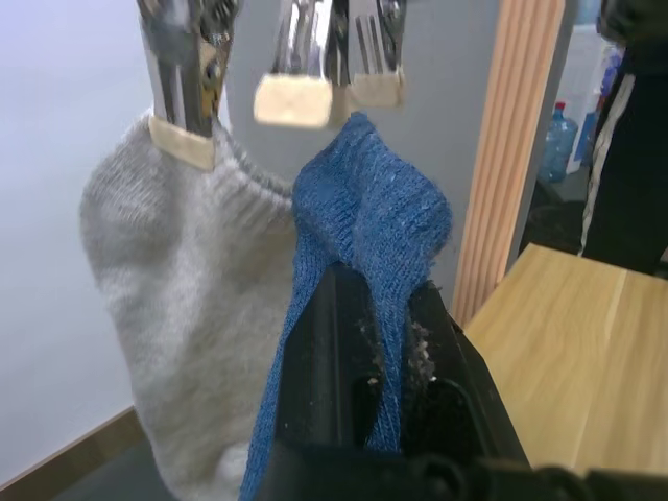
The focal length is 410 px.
Please report the distance between the lens and pixel [640, 439]. Answer: 259 mm.
Is pixel [438, 334] more in the foreground than pixel [577, 451]? Answer: Yes.
Of pixel [664, 350] and pixel [409, 238], is the latter farther from the camera? Answer: No.
depth of pixel [597, 336] relative to pixel [614, 427], how much more Answer: 73 mm.
The blue sock located at [371, 223] closer than 200 mm to the lens? Answer: Yes.
how far away is the blue sock located at [371, 223] from pixel [409, 238] Answer: 9 mm.
Length of the straight line joining pixel [614, 427] and pixel [664, 350]? Answer: 96 mm.
